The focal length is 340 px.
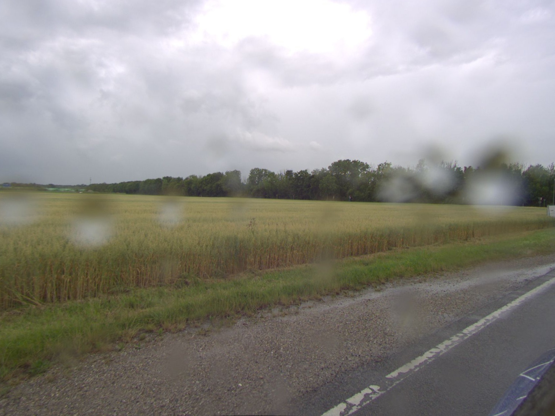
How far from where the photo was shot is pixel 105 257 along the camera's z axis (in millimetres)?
6112

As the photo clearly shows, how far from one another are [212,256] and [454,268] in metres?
5.68

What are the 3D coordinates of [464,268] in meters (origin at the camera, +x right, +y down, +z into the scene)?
(4.36, 1.37, 8.40)

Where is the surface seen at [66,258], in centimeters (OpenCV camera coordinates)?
(-368, 85, 577)

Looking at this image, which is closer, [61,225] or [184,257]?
[184,257]

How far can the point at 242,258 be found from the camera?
8.71 metres

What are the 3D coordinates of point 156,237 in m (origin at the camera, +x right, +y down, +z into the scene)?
(-2.77, 0.66, 7.71)

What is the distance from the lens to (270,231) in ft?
34.1

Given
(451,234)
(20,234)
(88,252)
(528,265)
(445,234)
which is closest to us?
(88,252)

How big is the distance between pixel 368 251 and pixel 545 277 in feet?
17.1

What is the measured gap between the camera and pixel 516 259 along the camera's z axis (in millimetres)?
9873

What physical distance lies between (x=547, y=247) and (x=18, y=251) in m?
14.9

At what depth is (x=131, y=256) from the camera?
6694 millimetres

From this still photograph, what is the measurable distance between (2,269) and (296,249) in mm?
6785

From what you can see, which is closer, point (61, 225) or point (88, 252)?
point (88, 252)

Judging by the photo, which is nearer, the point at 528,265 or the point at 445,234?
the point at 528,265

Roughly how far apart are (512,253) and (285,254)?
6.75 m

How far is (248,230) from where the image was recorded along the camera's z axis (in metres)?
9.50

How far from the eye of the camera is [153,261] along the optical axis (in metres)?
7.07

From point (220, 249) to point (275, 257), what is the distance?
1.57m

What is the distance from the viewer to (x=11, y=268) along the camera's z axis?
536 cm

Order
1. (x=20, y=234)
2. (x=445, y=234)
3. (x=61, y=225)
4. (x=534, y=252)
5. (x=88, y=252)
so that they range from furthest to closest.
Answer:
(x=445, y=234) > (x=534, y=252) > (x=61, y=225) > (x=20, y=234) > (x=88, y=252)

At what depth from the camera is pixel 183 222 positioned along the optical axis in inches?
427
